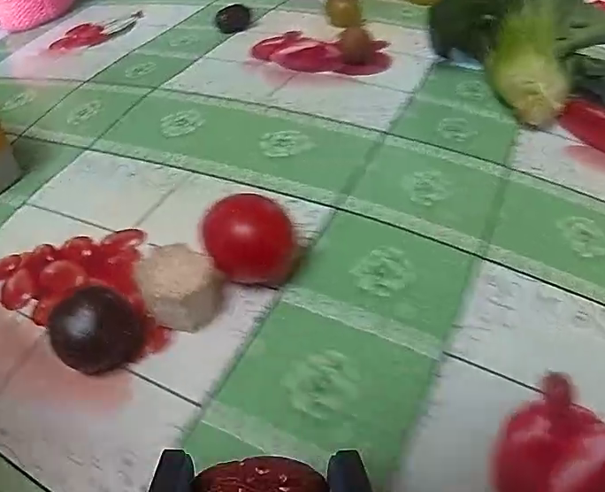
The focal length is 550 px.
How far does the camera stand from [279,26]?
361 mm

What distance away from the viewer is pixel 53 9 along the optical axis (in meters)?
0.432

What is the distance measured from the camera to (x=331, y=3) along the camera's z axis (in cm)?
34.7

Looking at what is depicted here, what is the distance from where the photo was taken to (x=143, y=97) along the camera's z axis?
0.292 meters

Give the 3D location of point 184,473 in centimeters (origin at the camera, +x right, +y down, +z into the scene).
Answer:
(-2.4, 4.7, 10.3)

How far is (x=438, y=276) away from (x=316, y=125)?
107 mm

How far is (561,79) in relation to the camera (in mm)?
244

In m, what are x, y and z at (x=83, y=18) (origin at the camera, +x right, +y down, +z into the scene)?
(-0.188, -0.211, 0.430)

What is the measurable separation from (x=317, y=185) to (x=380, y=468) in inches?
4.79

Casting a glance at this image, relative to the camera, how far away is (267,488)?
10.8 cm

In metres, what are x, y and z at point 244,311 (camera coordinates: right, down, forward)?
(-0.019, 0.022, 0.177)

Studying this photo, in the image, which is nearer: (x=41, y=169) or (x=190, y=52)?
(x=41, y=169)

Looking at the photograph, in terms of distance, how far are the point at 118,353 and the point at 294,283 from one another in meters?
0.063

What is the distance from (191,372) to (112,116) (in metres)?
0.178

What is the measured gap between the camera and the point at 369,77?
29.5 cm

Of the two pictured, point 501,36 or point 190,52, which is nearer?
point 501,36

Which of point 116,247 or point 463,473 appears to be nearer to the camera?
point 463,473

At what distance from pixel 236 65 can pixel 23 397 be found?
23.0cm

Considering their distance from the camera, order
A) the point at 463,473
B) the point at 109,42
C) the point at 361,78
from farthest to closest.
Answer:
the point at 109,42 > the point at 361,78 > the point at 463,473

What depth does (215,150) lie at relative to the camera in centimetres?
24.6

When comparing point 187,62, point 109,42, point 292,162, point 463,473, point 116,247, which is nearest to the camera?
point 463,473

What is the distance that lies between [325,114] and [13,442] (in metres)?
0.202

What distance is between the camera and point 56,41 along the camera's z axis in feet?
1.298
